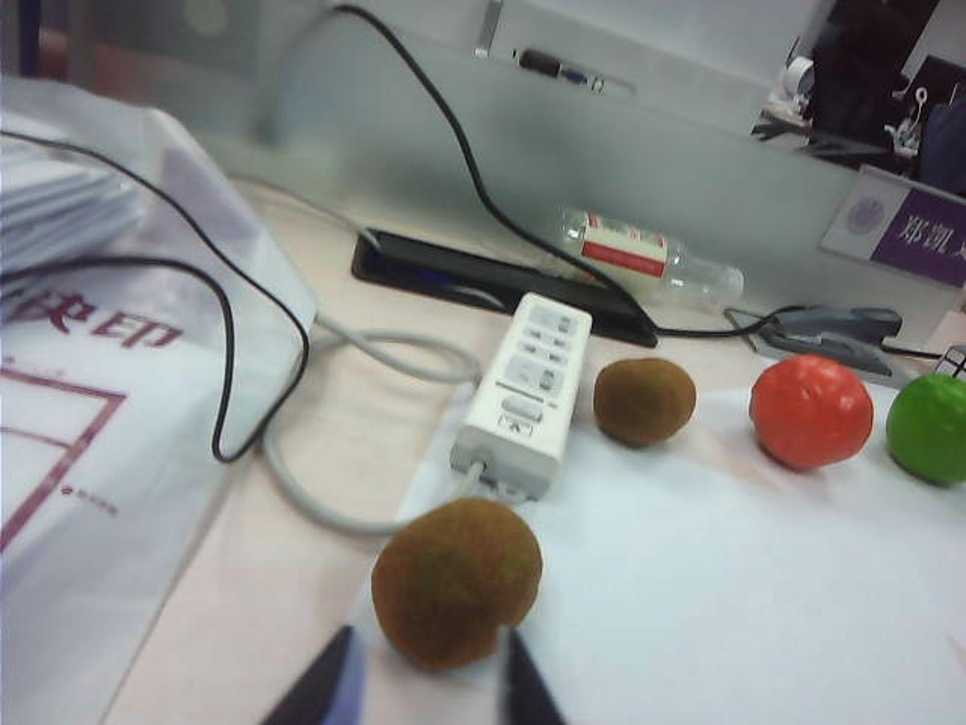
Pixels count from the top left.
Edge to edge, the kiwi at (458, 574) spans 6.8 centimeters.
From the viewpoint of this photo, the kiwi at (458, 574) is 24.8 centimeters away.
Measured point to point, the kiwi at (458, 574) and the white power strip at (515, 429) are 11.9 centimeters apart.
